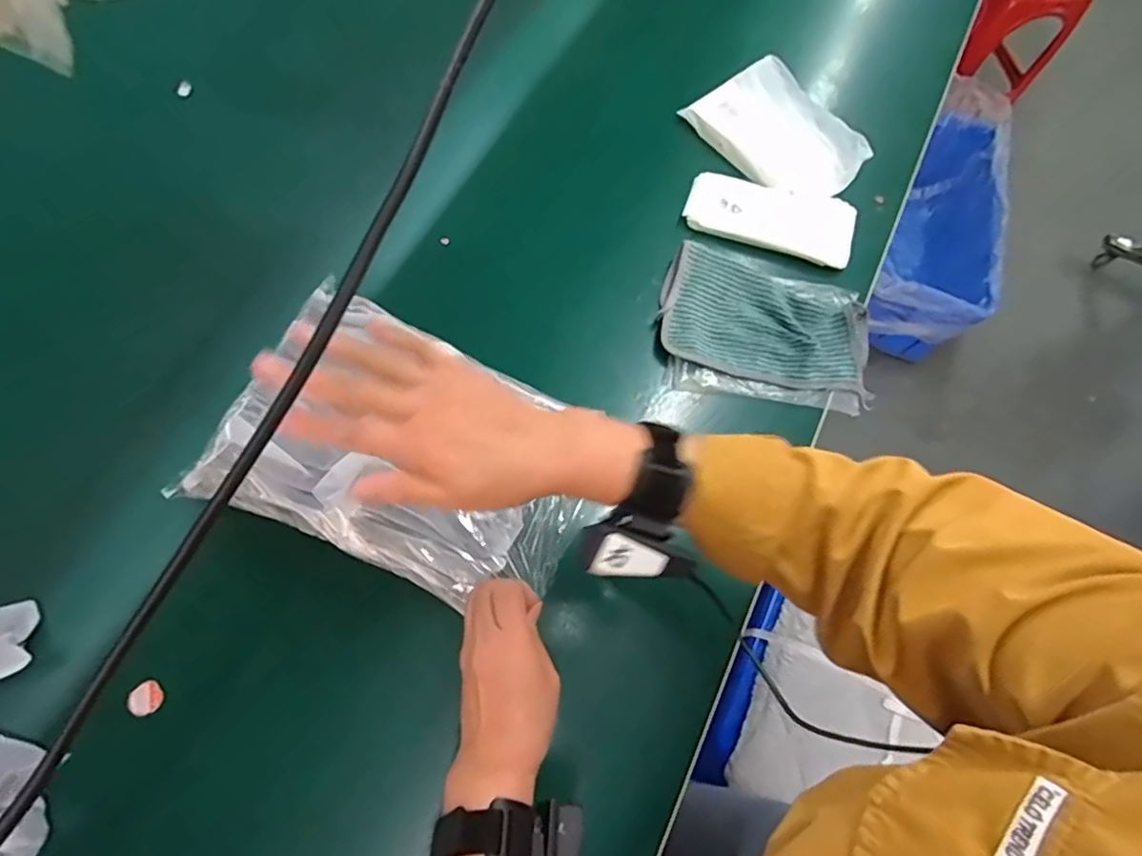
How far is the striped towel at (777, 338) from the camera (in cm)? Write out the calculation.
Edges: (657, 311), (868, 342)
Physical span ≈ 22.5 cm
Apparent span = √((868 - 657)² + (342 - 311)²) = 213 px
Focal length ≈ 590 px
Distance from the camera = focal length × physical span / apparent span = 590 × 22.5 / 213 = 62.3 cm
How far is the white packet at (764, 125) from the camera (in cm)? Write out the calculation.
Edges: (723, 83), (841, 192)
Physical span ≈ 19.3 cm
Apparent span = √((841 - 723)² + (192 - 83)²) = 161 px
Distance from the camera = focal length × physical span / apparent span = 590 × 19.3 / 161 = 70.7 cm
